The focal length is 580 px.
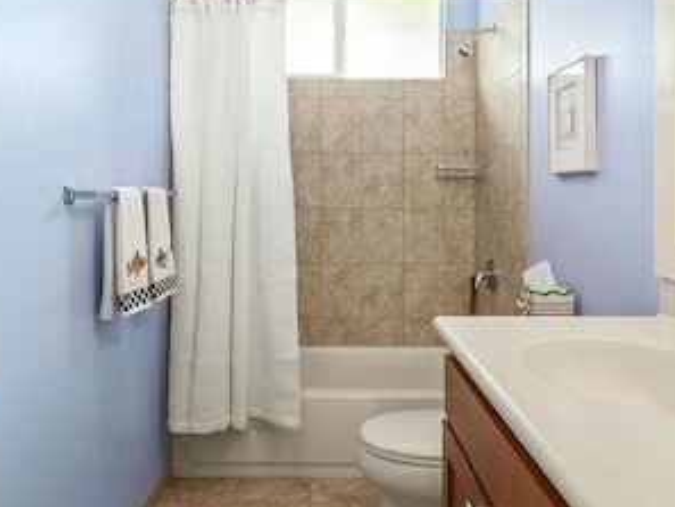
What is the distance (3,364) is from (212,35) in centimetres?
153

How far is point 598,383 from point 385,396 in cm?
145

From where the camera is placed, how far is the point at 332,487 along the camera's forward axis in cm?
239

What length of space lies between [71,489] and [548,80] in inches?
71.4

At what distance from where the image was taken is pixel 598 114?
1542 mm

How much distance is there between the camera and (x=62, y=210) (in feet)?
4.47

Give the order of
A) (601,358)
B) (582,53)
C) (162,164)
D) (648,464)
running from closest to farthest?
(648,464) → (601,358) → (582,53) → (162,164)

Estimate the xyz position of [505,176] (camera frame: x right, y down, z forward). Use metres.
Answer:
(0.72, -0.34, 2.48)

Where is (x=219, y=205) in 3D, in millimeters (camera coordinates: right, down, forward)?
(-465, -197, 2250)

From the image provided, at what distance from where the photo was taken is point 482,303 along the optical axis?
283cm

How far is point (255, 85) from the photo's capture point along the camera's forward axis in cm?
230

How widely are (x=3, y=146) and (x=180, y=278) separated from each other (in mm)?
1204

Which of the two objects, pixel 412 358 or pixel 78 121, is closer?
pixel 78 121

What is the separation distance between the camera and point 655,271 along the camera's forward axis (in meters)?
1.29

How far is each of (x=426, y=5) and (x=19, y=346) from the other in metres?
2.69

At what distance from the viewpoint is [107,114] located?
63.8 inches

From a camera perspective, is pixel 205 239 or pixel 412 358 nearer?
pixel 205 239

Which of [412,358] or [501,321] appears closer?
[501,321]

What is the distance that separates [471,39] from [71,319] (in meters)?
2.42

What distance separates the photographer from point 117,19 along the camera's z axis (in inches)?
65.6

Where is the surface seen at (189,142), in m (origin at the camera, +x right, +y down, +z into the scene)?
(-0.58, -0.44, 2.22)

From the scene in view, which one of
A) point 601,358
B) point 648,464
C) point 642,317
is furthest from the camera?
point 642,317

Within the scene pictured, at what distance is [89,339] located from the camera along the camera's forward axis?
5.18 ft
